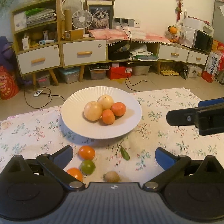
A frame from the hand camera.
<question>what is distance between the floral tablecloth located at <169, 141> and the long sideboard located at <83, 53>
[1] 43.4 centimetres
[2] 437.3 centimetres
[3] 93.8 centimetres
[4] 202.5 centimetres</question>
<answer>3</answer>
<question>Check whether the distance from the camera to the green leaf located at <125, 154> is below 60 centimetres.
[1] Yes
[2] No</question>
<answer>1</answer>
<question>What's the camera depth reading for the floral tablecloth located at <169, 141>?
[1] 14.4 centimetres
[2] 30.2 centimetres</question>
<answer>2</answer>
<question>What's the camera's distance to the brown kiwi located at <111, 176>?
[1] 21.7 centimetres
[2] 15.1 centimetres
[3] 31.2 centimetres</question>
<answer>1</answer>
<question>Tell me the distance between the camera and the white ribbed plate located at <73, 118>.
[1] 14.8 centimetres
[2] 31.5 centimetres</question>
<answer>2</answer>
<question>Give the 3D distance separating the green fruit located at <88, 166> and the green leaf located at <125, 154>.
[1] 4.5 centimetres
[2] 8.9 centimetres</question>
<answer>2</answer>
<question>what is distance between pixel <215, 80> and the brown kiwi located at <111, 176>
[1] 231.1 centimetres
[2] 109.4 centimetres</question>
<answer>1</answer>
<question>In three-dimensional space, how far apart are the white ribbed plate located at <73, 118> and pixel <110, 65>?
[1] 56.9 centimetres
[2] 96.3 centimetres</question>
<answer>2</answer>
